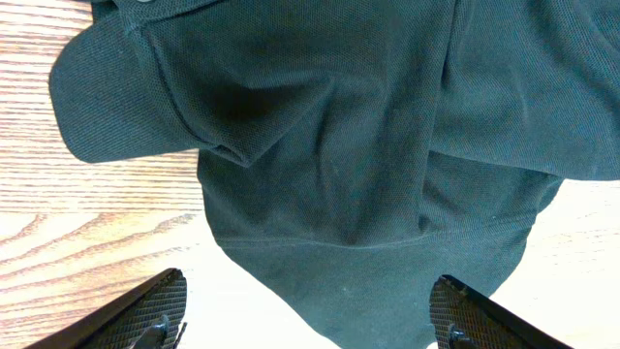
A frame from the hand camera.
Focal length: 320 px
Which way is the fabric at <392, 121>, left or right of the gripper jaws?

I'd say right.

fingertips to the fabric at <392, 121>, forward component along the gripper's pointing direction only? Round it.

Approximately 3in.

